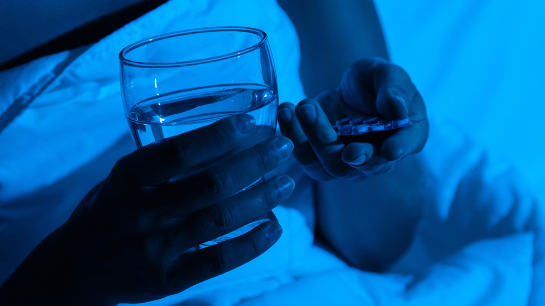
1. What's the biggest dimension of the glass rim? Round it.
Approx. 3 inches.
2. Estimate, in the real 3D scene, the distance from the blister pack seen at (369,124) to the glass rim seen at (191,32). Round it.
Approx. 5 inches.
